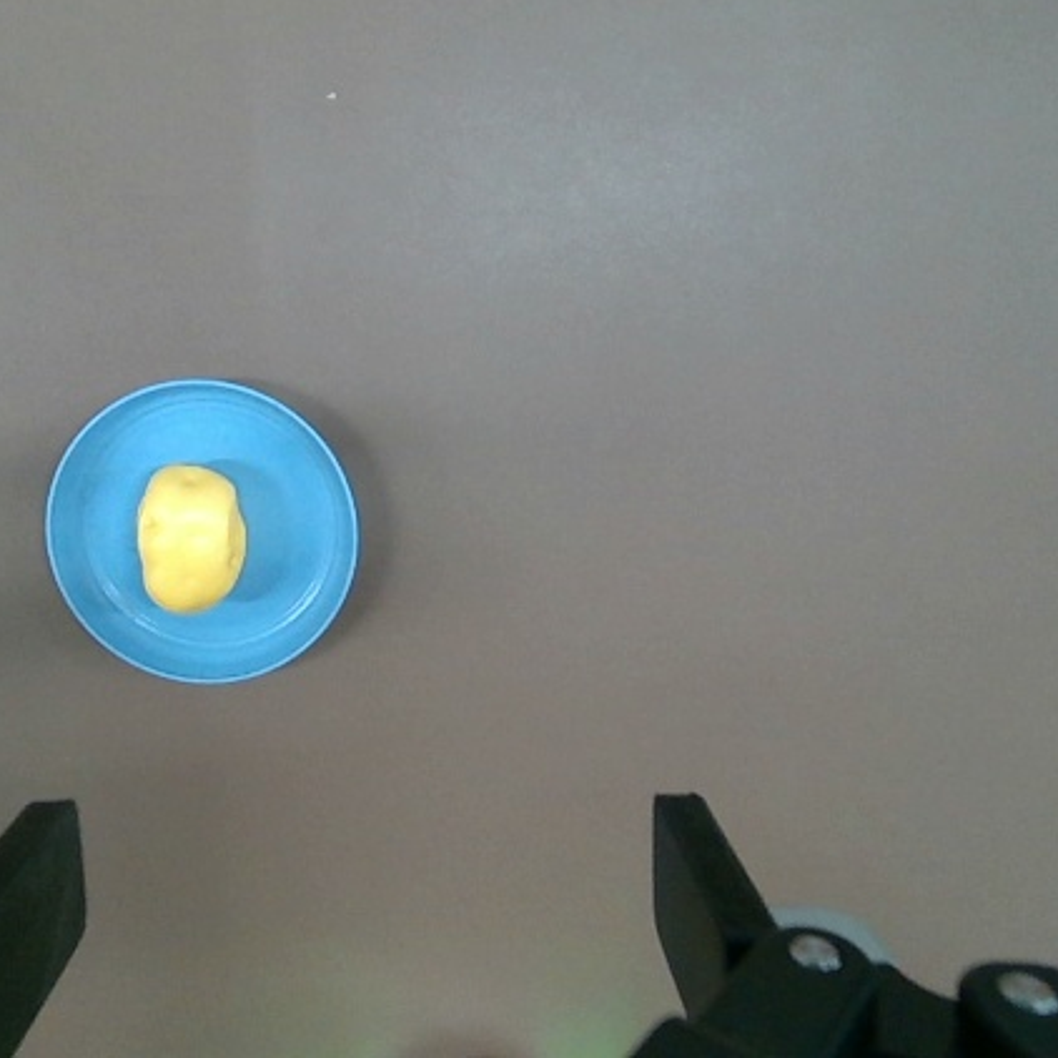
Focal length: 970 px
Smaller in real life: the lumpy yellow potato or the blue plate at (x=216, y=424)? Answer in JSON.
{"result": "lumpy yellow potato"}

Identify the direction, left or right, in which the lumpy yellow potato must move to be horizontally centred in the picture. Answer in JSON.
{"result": "right"}

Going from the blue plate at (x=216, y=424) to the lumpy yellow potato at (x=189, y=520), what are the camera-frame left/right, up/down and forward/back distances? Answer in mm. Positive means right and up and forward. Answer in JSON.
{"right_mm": -9, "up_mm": -59, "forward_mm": -33}

